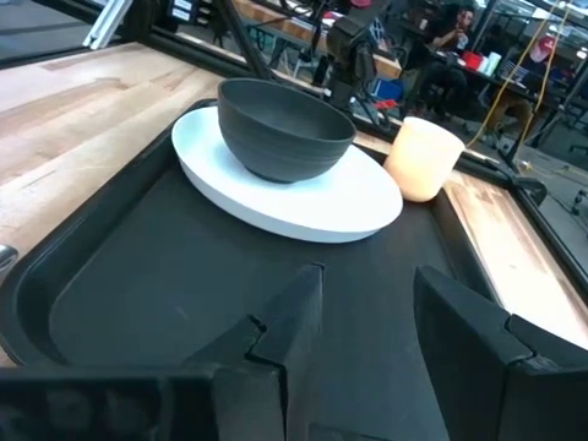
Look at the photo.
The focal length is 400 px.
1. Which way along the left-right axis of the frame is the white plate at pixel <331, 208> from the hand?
left
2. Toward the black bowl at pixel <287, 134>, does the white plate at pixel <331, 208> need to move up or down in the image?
up
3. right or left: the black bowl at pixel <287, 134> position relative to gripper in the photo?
left
